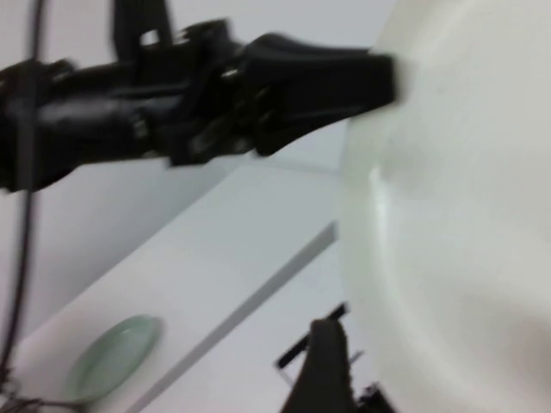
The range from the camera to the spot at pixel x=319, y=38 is 67.5 centimeters.
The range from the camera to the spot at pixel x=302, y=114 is 26.1 centimeters.
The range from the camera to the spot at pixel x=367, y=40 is 62.6 centimeters.
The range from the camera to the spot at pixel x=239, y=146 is 27.9 centimeters.
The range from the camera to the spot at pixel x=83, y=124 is 28.2 centimeters.
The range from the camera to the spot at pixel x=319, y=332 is 10.8 centimeters.
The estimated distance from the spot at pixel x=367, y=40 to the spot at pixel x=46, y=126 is 44.1 centimeters.
